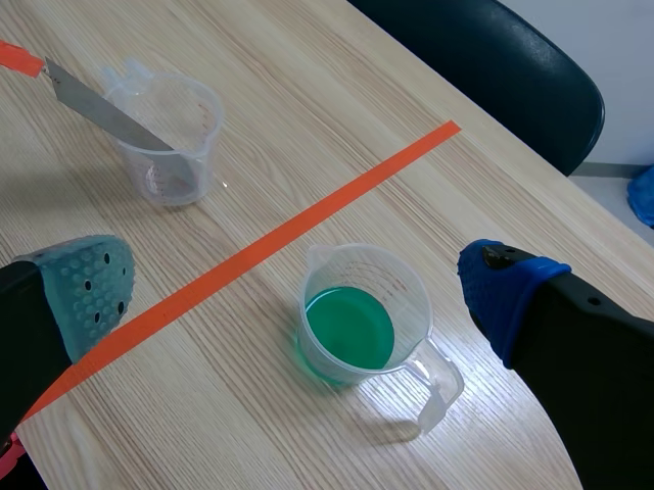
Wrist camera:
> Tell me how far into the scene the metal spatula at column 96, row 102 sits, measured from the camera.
282 millimeters
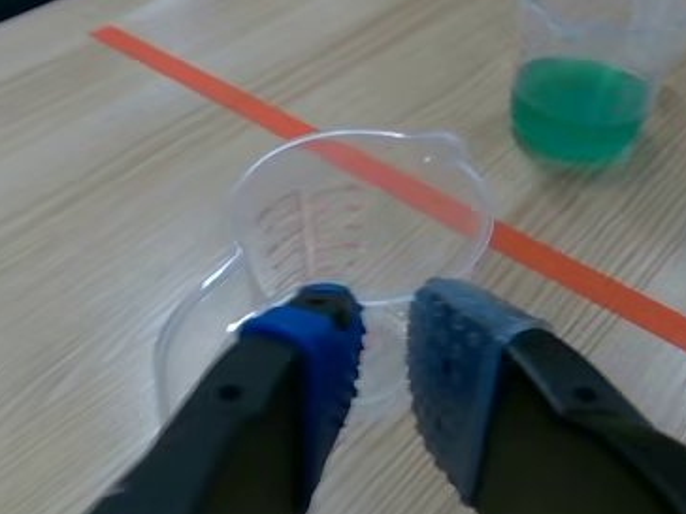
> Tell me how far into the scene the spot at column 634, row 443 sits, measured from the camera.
72 millimeters
